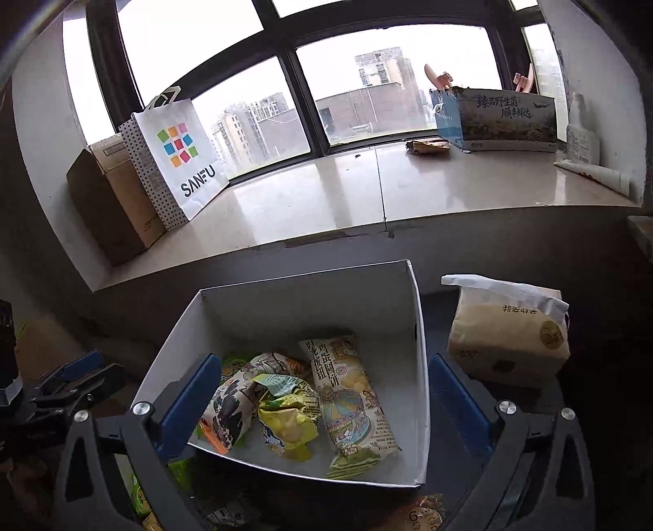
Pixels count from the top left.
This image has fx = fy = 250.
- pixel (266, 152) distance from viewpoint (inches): 32.3
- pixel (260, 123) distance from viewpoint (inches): 29.4
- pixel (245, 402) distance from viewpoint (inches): 9.4
